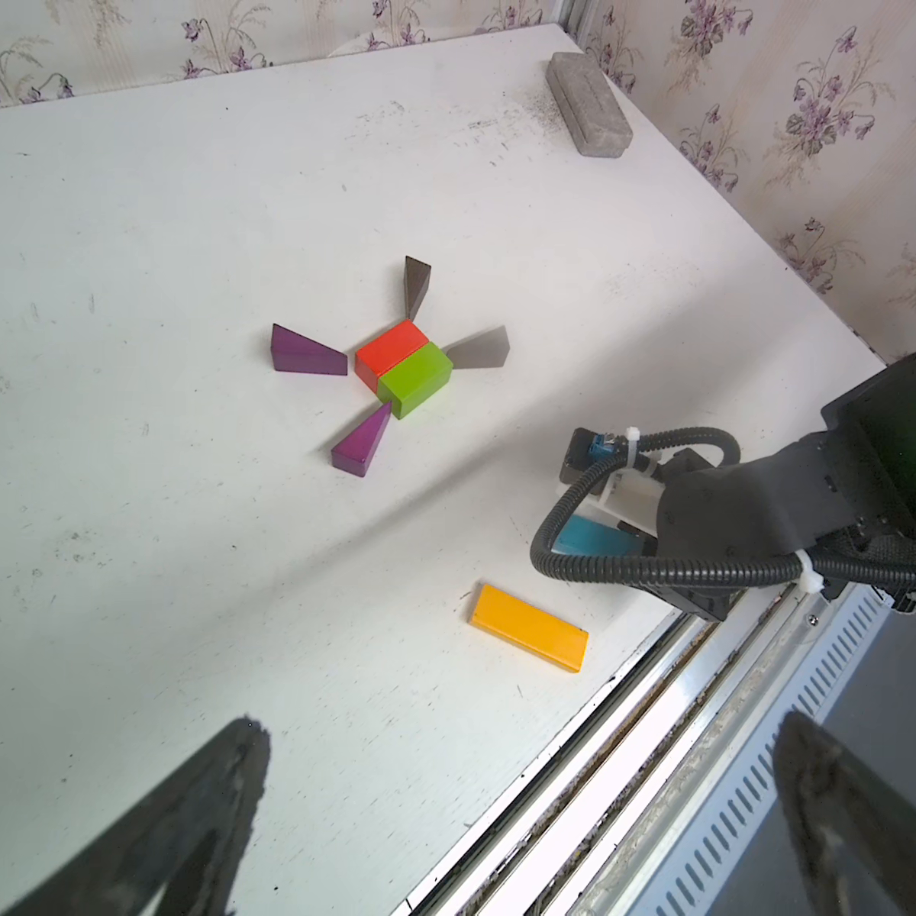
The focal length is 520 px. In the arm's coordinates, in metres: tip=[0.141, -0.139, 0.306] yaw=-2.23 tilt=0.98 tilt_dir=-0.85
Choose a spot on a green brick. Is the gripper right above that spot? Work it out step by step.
Green brick: pixel (424, 370)
Going straight down, the gripper lands at: (406, 744)
Gap right in the image ≈ -0.012 m, ignoring height (the point only appears right of the landing spot because of the viewpoint)
Gap up in the image ≈ 0.264 m
Image right, in the arm's axes = (cos(yaw), sin(yaw)) = (cos(-2.23), sin(-2.23)) = (-0.612, -0.790)
Image up, in the arm's axes = (-sin(yaw), cos(yaw)) = (0.790, -0.612)
Move = gap right × image right + gap up × image up = -0.012 × (-0.612, -0.790) + 0.264 × (0.790, -0.612) = (0.216, -0.152) m
Goal = tip + move = (0.141, -0.139) + (0.216, -0.152) = (0.357, -0.291) m
Distance to move = √(0.216² + (-0.152)²) = 0.264 m
Lined up (within 0.02 m)? 0.264 ≥ 0.02, so no
